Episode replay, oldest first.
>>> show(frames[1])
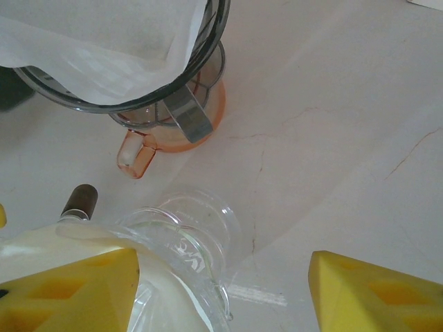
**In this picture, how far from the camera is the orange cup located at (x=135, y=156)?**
Roughly 21.2 centimetres

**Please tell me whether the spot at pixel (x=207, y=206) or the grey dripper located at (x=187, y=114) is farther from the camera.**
The spot at pixel (x=207, y=206)

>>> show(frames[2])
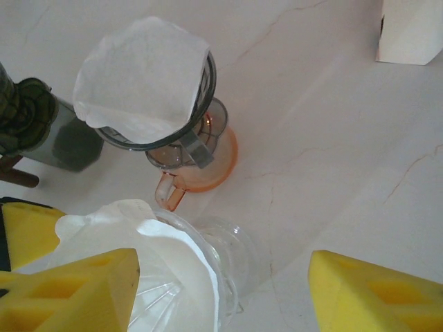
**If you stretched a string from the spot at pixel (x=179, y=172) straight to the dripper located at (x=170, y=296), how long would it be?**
Roughly 12.0 centimetres

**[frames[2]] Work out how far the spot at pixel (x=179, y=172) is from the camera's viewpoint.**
Roughly 27.9 centimetres

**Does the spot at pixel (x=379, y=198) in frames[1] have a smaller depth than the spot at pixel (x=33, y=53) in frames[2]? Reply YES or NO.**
YES

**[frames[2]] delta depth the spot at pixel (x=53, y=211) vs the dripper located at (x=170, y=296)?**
Roughly 4.1 centimetres

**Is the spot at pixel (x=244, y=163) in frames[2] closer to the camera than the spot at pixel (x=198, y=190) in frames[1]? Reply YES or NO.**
NO

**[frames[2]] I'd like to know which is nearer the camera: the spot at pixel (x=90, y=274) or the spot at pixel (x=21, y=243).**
The spot at pixel (x=90, y=274)

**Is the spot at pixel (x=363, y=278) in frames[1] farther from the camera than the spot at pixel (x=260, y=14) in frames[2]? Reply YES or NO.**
NO

